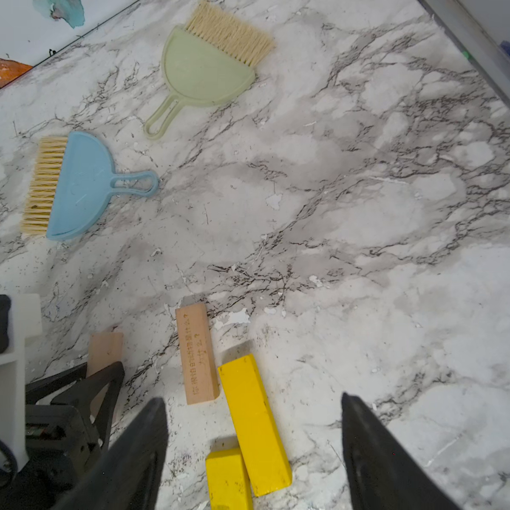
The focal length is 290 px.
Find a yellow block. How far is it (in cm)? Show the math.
Location: (257, 432)
Edges: (235, 431), (274, 419)
Size in the image = √((274 − 235)² + (431 − 419)²) = 41 px
Real size ≈ 3.2 cm
Distance from the camera = focal length × real size ÷ size in the image = 290 × 3.2 ÷ 41 = 22.6 cm
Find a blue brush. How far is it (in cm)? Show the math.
Location: (72, 188)
Edges: (83, 232), (103, 145)
Size in the image = √((103 − 83)² + (232 − 145)²) = 89 px
Real size ≈ 9.5 cm
Distance from the camera = focal length × real size ÷ size in the image = 290 × 9.5 ÷ 89 = 31.0 cm
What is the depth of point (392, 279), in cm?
23.9
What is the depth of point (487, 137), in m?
0.25
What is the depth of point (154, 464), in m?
0.09
